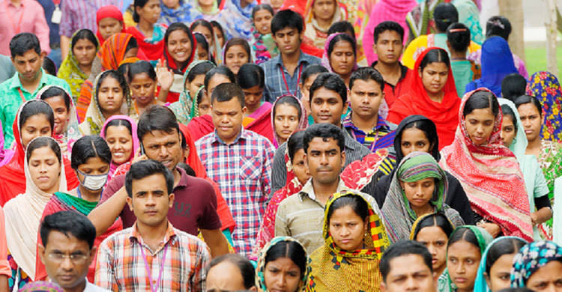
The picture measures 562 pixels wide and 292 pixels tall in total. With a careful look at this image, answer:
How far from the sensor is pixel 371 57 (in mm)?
24922

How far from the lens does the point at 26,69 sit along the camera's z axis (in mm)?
21266

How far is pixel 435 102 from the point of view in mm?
19906

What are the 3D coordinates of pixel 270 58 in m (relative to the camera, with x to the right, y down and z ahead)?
(-0.12, -1.01, 25.72)

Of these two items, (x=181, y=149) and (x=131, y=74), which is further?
(x=131, y=74)

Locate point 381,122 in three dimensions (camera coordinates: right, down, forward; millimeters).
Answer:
(810, -190, 17969)

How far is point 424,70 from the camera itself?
19.9 metres

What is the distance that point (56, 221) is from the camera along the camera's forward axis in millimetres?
11961

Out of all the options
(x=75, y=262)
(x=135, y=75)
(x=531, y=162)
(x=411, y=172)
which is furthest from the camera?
(x=135, y=75)

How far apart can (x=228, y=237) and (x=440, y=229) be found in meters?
2.38

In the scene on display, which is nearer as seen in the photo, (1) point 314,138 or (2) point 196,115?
(1) point 314,138

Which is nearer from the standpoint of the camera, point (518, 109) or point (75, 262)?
point (75, 262)

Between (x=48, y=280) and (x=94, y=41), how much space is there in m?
11.0

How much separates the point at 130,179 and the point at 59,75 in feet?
38.6

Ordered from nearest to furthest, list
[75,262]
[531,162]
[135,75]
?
[75,262]
[531,162]
[135,75]

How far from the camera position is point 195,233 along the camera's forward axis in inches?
543

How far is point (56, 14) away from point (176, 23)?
6.34 m

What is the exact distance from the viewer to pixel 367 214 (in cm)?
1341

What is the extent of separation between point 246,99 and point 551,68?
854 cm

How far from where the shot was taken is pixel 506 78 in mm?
21484

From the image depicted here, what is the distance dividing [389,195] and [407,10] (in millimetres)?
12444

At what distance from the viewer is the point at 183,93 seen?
21141 millimetres

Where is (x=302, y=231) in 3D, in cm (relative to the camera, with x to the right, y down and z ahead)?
(13, 54, 1409)
